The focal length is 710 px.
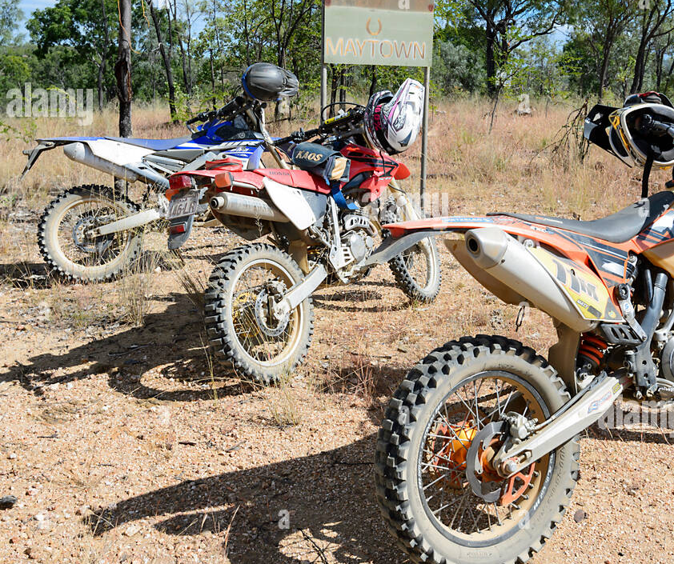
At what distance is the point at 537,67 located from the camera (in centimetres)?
2223

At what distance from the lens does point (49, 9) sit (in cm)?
4037

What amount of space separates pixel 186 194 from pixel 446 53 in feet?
92.5

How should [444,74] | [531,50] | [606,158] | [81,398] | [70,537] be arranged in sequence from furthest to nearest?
[444,74]
[531,50]
[606,158]
[81,398]
[70,537]

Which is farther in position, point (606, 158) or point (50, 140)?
point (606, 158)

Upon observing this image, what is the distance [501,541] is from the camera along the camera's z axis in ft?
8.10

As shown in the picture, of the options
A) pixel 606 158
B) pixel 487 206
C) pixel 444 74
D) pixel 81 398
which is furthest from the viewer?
pixel 444 74

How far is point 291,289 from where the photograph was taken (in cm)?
416

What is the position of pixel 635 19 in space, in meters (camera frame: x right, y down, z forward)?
(8.56, -7.55, 19.27)

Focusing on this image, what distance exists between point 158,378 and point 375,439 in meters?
1.48

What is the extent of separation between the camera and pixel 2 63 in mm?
39034

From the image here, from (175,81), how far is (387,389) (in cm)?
3195

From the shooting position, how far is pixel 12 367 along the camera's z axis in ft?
14.8

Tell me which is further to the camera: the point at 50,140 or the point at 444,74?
the point at 444,74

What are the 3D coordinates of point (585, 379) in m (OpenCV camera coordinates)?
(0.94, 0.37, 2.63)

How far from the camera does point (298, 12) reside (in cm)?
1321

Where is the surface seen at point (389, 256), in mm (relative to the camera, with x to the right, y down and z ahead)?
(181, -88, 2414)

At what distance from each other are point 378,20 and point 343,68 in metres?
6.99

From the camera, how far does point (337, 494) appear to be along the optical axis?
3.11 m

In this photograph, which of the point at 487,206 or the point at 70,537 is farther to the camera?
the point at 487,206

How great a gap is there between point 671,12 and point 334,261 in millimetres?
14276

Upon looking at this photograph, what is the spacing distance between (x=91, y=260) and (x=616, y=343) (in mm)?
4912

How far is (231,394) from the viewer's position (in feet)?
13.6
